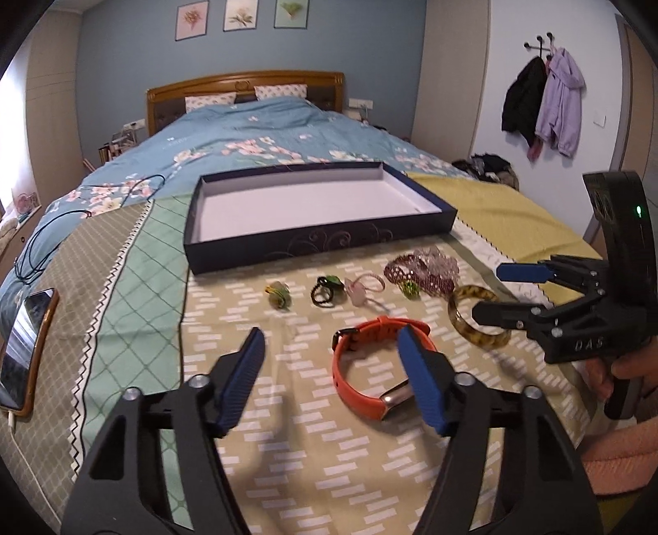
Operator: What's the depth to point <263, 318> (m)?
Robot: Approx. 0.174m.
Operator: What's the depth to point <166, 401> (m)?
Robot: Approx. 0.063m.
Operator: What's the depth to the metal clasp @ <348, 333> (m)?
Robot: Approx. 0.151m.
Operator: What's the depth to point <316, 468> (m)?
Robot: Approx. 0.098m.
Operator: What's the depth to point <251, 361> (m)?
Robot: Approx. 0.093m.
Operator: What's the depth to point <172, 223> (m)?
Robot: Approx. 0.270m.
